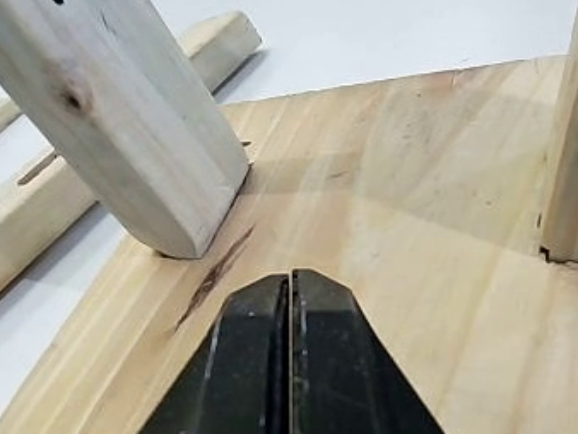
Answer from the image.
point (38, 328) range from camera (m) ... 0.18
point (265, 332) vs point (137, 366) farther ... point (137, 366)
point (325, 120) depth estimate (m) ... 0.20
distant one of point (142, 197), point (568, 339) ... point (142, 197)
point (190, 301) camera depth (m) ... 0.15
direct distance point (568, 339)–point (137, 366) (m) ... 0.11
